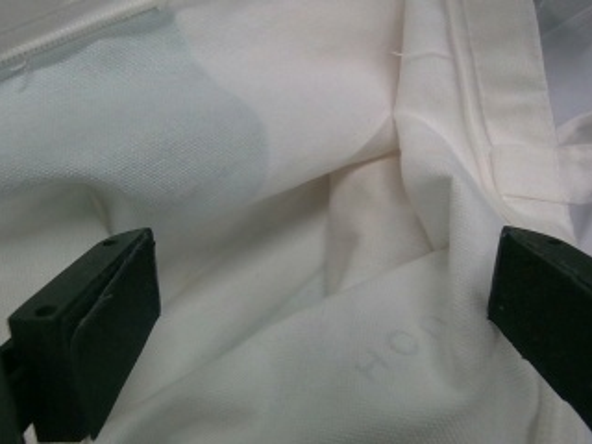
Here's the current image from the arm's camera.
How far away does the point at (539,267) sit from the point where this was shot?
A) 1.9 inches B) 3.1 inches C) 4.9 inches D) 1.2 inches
B
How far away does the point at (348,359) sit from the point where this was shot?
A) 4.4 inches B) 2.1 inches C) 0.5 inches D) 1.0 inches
A
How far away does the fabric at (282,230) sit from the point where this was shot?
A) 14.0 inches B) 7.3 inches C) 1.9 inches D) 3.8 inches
B
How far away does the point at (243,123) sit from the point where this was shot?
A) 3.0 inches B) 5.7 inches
B
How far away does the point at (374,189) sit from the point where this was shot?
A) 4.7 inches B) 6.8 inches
B
